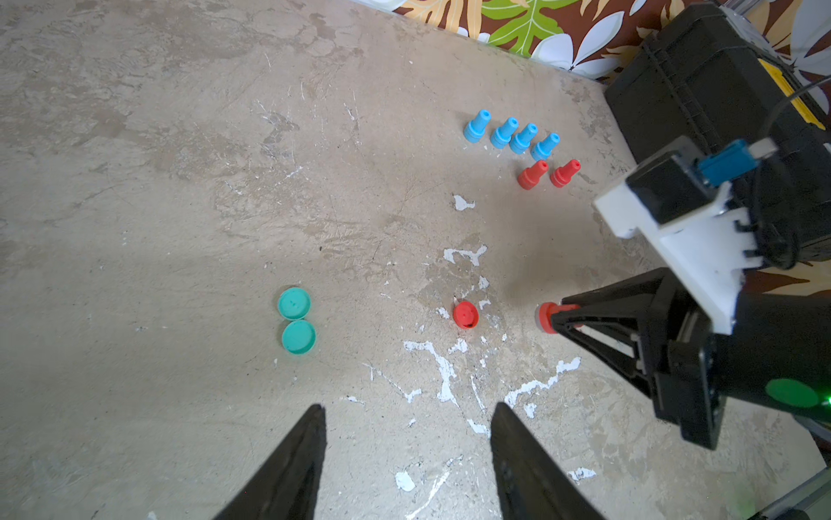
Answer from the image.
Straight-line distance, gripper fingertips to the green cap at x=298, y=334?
6.8 inches.
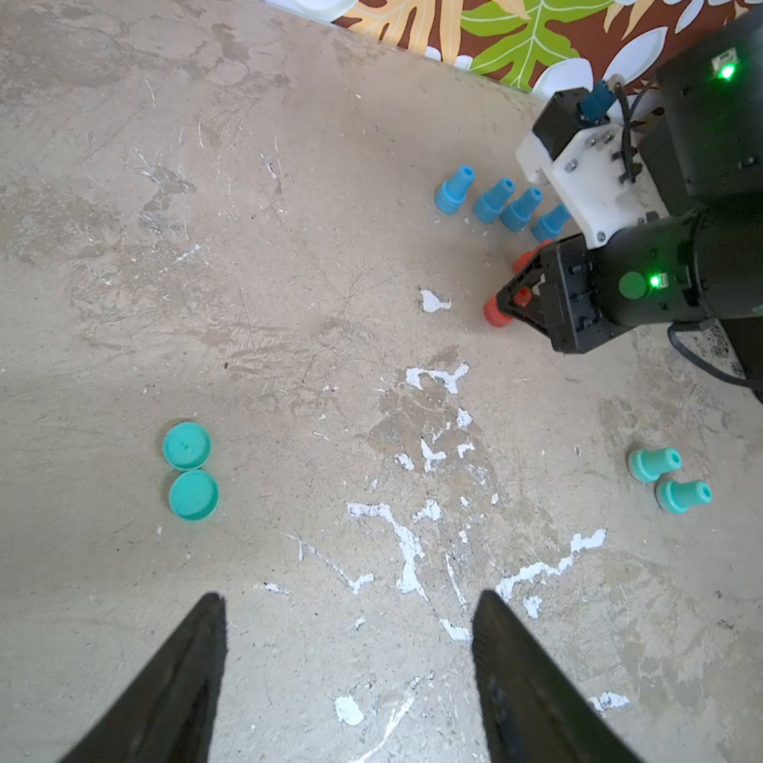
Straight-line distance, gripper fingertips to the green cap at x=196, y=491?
6.7 inches.
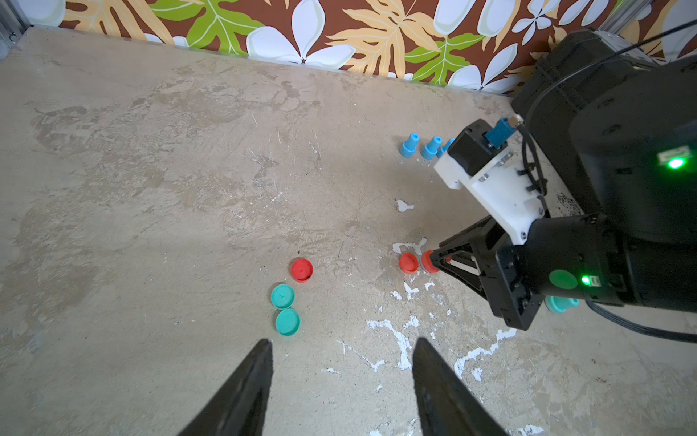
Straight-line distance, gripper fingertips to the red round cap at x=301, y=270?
8.3 inches.
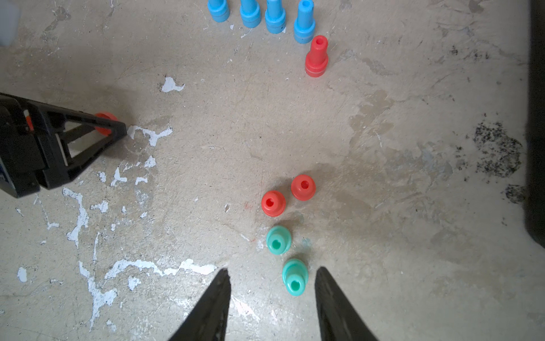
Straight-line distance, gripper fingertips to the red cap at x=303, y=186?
4.0 inches.
